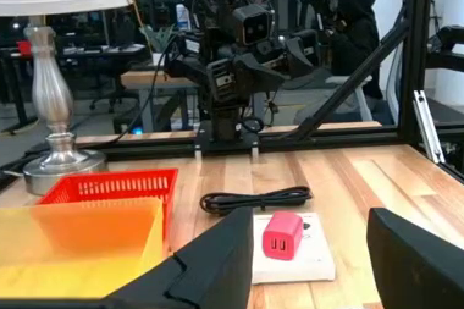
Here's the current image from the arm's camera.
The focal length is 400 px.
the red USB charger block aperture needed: 1.5 in
